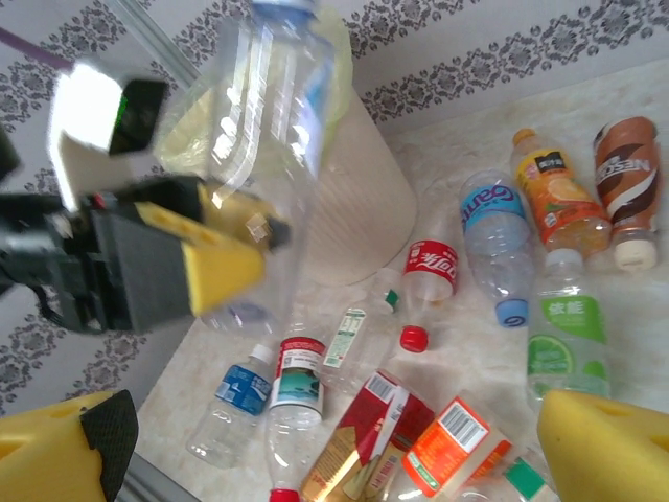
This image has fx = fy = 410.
### From the gripper camera's point of view, where exactly is the bottle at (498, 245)? Please answer with x, y, z in centimeters using the axes x right, y down, z forward.
(17.3, -1.1, 43.4)

